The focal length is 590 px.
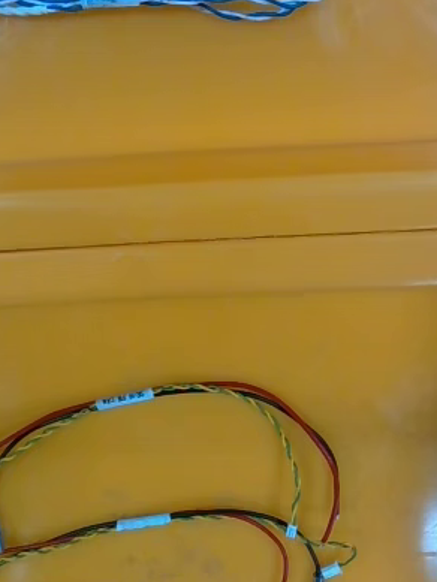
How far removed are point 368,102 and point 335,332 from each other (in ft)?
0.27

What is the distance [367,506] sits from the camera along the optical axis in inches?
9.84

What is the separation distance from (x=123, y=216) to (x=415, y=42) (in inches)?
4.73

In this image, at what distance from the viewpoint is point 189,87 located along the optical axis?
0.20 m

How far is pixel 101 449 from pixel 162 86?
0.467ft

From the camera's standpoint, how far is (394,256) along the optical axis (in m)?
0.16

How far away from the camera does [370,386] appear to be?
9.29 inches

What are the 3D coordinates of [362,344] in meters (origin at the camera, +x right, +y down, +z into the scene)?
(0.055, 0.021, 0.231)

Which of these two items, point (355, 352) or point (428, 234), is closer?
point (428, 234)

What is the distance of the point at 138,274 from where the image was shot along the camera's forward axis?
6.15 inches

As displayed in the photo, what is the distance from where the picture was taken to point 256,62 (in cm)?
20.3

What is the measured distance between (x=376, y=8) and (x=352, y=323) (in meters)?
0.11

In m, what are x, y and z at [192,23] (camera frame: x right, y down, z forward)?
(-0.009, -0.087, 0.199)

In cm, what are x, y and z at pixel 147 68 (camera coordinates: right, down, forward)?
(-2.4, -7.5, 20.2)

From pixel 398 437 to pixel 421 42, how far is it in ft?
0.48

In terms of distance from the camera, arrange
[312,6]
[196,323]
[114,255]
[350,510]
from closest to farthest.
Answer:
[114,255] → [312,6] → [196,323] → [350,510]

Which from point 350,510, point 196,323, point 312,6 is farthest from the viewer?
point 350,510

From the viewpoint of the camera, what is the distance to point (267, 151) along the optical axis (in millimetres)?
211

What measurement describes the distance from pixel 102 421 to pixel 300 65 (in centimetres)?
15.1

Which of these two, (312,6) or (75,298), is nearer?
(75,298)

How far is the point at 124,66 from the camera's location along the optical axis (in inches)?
7.95

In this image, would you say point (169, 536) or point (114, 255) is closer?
point (114, 255)

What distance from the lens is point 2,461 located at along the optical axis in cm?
23.7
